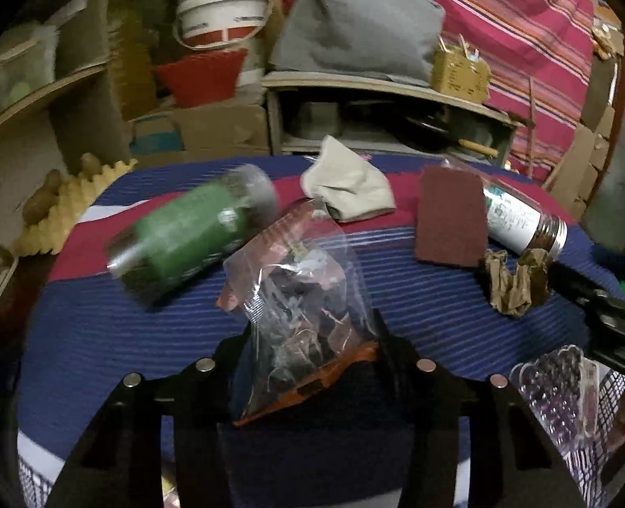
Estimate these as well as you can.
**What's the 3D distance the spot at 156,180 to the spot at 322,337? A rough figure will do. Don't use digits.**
two hundred sixty-nine millimetres

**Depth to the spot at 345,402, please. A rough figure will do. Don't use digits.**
one hundred sixteen millimetres

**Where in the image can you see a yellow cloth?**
not visible

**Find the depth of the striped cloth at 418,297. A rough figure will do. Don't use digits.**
one hundred sixty-nine millimetres

